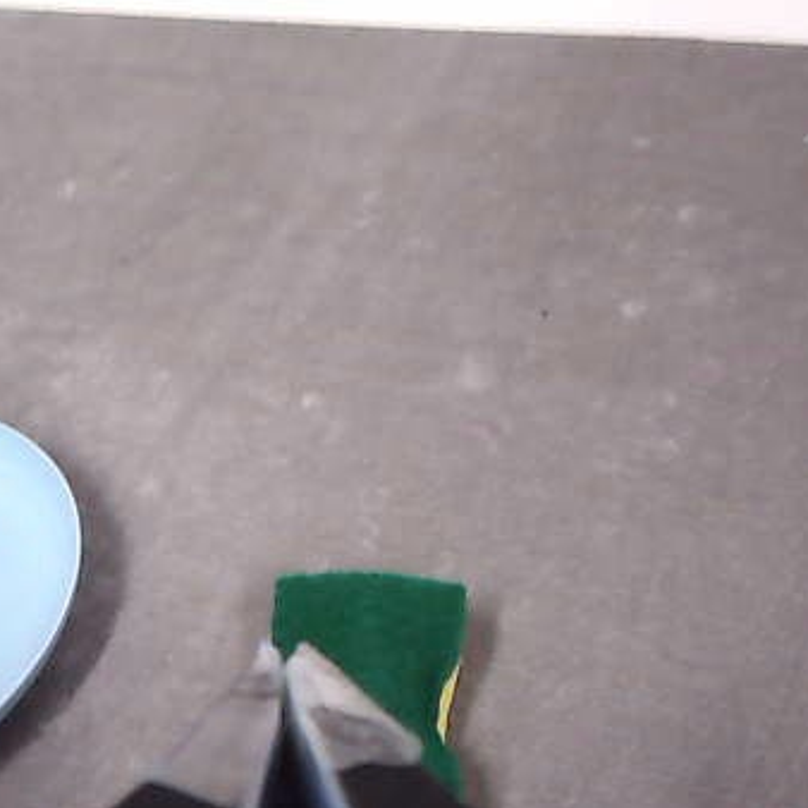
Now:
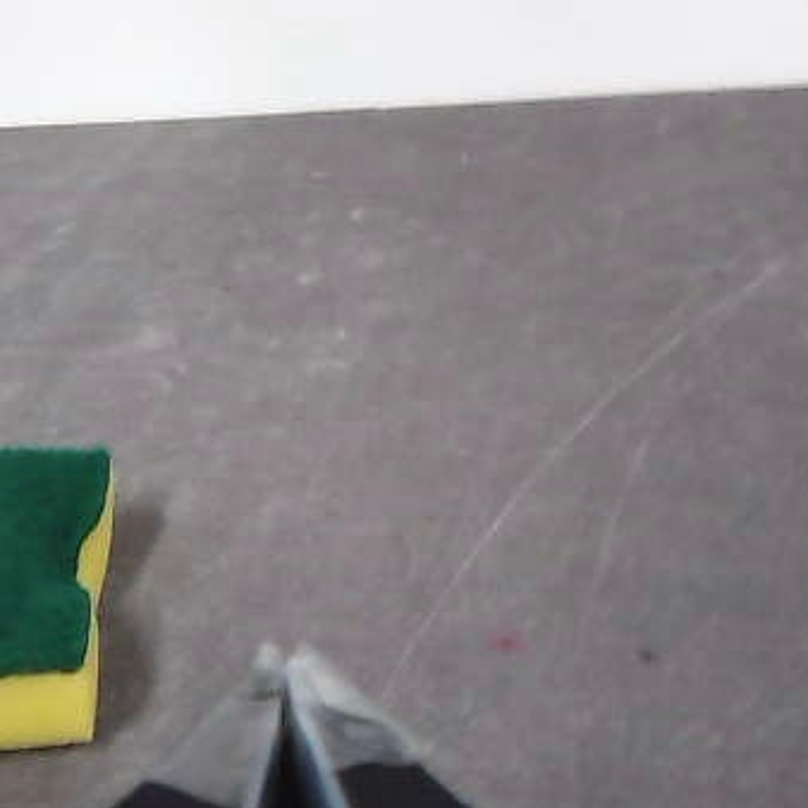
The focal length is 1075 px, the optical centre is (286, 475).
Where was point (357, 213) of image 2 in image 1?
[685, 214]
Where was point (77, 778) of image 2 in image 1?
out of view
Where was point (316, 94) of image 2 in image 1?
[640, 17]
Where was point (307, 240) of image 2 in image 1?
[630, 250]
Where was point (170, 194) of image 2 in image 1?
[480, 156]
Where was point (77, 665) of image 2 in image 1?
out of view
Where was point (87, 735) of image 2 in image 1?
out of view
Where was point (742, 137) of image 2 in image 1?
out of view
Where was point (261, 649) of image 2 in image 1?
out of view
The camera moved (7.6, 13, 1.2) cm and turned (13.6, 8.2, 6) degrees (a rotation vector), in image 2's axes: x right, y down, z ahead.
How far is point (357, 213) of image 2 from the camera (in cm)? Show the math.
Same point in image 1: (685, 214)
Lens distortion: small
Corrected for the turn = (685, 214) rotated by (-13.6, -8.2, -6) degrees = (494, 450)
Shift in y = 450 - 213 = 237 px
Pixels from centre = 450 - 475 = -25 px
Depth = (focal length * move down - pixels from centre * move ahead) / shift = (1075 * 13 - (-25) * 1.2) / 237 = (13975 - (-30)) / 237 = 14005 / 237 = 59.1 cm
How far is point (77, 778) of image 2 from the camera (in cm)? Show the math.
Same point in image 1: out of view, so can't triangulate
Depth ≈ 28.1 cm
